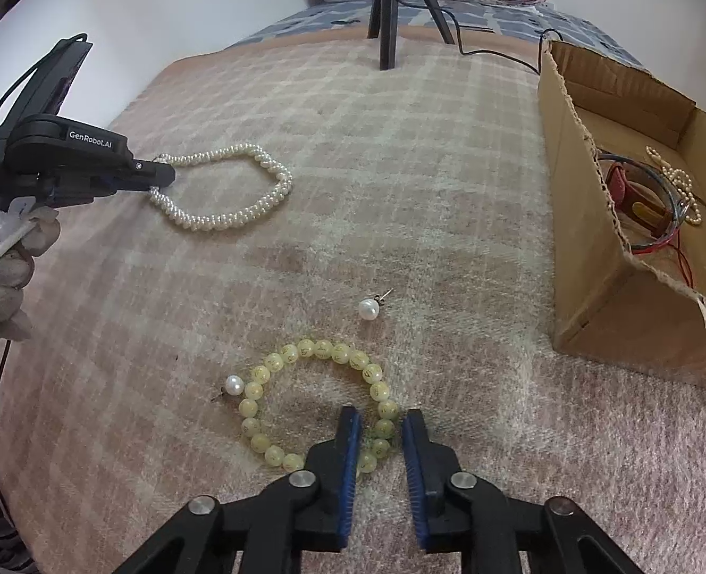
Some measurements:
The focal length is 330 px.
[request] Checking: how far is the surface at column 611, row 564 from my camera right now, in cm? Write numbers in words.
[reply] three centimetres
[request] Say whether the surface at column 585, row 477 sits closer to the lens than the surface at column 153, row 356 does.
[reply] yep
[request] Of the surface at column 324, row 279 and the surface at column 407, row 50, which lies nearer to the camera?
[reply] the surface at column 324, row 279
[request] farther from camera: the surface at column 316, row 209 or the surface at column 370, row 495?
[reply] the surface at column 316, row 209
